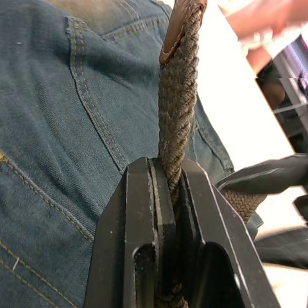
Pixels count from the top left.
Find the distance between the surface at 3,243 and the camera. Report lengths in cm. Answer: 12.9 centimetres
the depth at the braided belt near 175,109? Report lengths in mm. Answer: 75 millimetres
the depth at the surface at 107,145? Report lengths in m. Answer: 0.191 metres
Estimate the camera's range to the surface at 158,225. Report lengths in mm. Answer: 62 millimetres
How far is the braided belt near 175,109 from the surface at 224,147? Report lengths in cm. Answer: 29.4 centimetres
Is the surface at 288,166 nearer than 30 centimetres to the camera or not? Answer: yep
